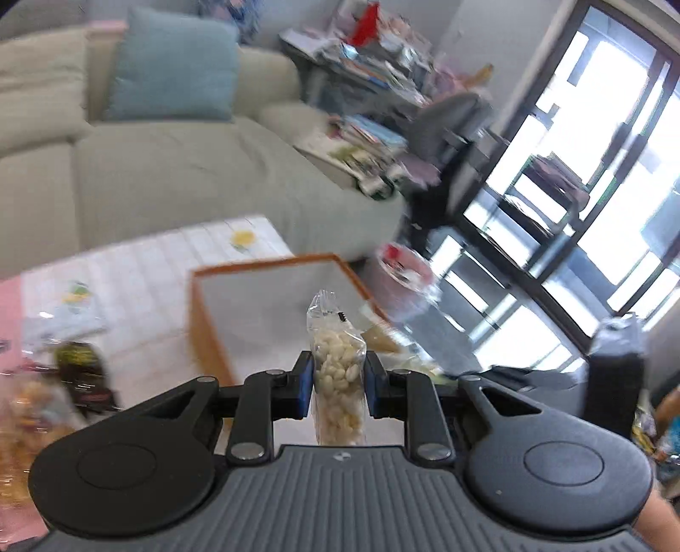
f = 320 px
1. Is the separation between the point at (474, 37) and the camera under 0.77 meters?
no
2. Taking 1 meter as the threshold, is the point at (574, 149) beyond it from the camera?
yes
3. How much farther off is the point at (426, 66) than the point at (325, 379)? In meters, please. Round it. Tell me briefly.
by 1.3 meters
